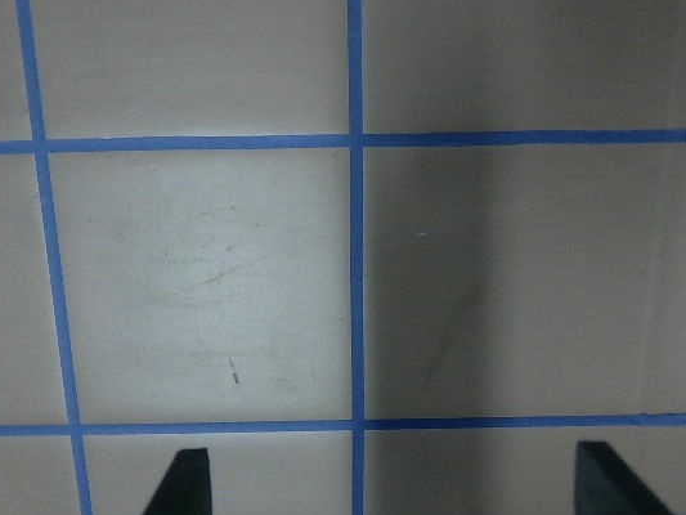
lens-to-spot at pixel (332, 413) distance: 51.0 cm
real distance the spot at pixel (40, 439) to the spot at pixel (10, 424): 2.8 cm
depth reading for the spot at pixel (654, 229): 47.3 cm
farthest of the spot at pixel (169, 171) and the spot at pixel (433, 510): The spot at pixel (433, 510)
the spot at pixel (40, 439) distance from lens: 51.4 cm
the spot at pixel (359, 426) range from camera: 51.3 cm
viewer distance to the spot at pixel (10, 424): 51.0 cm
